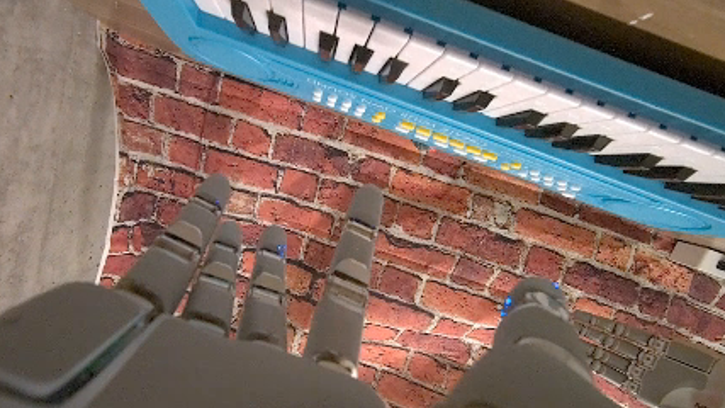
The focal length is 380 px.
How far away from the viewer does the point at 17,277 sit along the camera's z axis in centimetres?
57.5

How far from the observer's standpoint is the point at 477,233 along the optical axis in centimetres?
91.4

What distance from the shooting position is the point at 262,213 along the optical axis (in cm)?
89.4

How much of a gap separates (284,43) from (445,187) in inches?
28.88

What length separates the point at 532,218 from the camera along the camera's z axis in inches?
36.82

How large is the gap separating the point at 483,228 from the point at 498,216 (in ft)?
0.135

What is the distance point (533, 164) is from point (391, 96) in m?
0.114

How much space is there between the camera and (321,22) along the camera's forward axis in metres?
0.193

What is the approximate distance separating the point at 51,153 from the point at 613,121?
79.0 centimetres

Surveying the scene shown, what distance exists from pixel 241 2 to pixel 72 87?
0.646 m

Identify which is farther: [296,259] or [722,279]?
[722,279]

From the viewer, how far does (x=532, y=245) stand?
3.062 ft

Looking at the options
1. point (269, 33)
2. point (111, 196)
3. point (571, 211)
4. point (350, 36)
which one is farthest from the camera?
point (571, 211)

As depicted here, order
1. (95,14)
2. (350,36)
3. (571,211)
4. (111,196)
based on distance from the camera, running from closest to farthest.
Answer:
1. (350,36)
2. (95,14)
3. (111,196)
4. (571,211)

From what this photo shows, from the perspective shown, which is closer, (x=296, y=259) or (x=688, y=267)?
(x=296, y=259)

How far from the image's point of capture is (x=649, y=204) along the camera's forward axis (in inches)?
12.05

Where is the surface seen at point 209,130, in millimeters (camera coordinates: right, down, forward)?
(-353, -155, 845)

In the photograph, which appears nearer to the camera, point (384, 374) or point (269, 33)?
point (269, 33)

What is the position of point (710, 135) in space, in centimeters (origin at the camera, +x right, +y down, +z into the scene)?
(15.4, -2.6, 20.7)

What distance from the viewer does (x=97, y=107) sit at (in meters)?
0.728

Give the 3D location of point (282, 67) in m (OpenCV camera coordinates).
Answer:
(-0.054, -0.082, 0.255)

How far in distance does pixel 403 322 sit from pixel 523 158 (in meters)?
0.667

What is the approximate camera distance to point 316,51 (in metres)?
0.237
